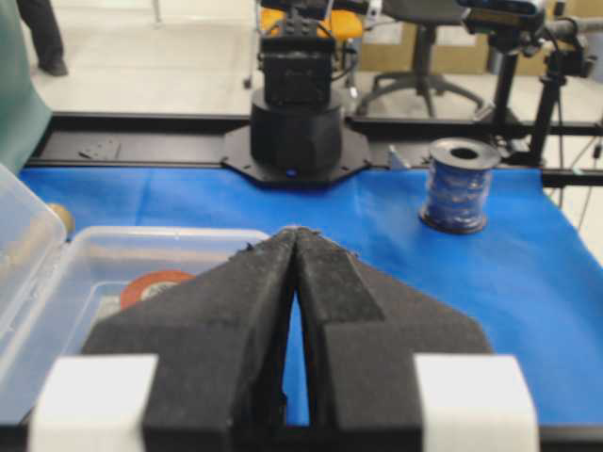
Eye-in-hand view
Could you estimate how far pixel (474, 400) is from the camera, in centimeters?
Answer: 7.5 centimeters.
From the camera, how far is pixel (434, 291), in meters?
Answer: 0.543 meters.
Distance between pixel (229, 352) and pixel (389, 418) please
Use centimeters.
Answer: 2.5 centimeters.
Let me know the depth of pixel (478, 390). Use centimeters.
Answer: 7.6 centimeters.
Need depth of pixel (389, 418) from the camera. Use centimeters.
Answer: 8.1 centimeters.
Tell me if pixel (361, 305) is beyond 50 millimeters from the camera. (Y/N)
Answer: Y.
